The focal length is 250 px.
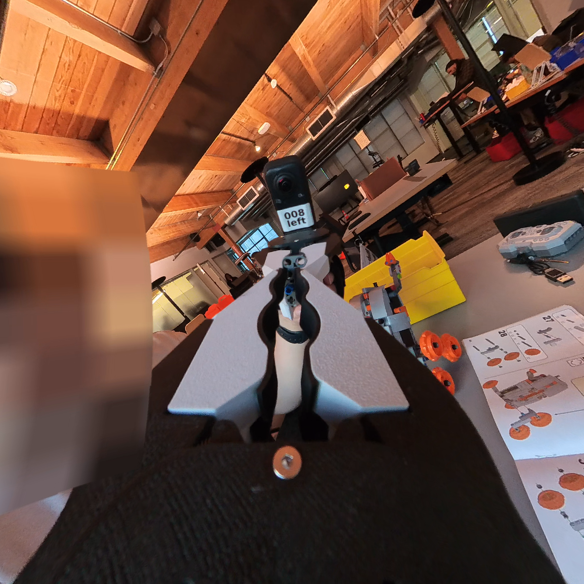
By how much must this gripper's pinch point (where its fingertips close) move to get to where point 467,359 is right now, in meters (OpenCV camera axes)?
(0.249, 0.108, 0.192)

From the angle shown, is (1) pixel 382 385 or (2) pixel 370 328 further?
(2) pixel 370 328

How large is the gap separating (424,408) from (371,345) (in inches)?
0.94

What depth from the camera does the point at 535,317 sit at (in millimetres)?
327

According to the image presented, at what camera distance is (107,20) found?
6.985 feet

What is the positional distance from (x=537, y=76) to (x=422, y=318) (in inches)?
136.72

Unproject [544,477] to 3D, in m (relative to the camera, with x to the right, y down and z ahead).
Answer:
(0.205, 0.150, 0.199)

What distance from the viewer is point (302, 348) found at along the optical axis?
1.371 feet

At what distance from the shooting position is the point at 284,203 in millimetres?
280

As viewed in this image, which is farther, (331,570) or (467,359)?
(467,359)

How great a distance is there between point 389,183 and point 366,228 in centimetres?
131.1

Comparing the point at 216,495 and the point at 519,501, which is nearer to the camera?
the point at 216,495

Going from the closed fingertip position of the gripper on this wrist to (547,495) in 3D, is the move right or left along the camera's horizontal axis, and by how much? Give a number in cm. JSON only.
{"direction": "right", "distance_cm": 19.9}

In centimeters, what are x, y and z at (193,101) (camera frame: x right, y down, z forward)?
(-104.6, -202.9, 261.3)

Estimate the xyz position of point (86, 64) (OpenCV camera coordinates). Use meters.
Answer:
(-1.919, -2.120, 2.285)

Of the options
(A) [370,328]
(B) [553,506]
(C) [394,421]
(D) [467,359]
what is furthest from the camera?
(D) [467,359]

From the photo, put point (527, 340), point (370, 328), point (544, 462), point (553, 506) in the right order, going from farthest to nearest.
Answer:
point (527, 340), point (544, 462), point (553, 506), point (370, 328)

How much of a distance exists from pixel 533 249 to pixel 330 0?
5.493 metres

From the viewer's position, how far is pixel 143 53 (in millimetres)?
2435

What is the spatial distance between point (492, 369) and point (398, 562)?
1.179ft

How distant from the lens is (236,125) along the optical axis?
16.044 feet

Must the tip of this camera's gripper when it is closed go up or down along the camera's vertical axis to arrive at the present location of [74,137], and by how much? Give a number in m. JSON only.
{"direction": "up", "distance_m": 1.766}

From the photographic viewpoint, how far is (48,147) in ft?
8.304

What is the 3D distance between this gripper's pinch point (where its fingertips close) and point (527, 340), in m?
0.344

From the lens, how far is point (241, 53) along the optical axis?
2.304 metres

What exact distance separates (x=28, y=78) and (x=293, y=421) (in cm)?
346.8

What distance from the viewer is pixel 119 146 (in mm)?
2953
